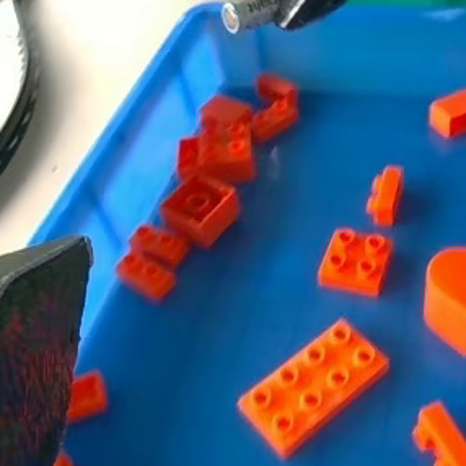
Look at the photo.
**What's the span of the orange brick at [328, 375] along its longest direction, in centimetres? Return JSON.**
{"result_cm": 5.8}

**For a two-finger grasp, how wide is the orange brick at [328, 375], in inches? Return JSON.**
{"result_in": 1.2}

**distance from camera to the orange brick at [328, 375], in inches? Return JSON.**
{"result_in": 10.3}

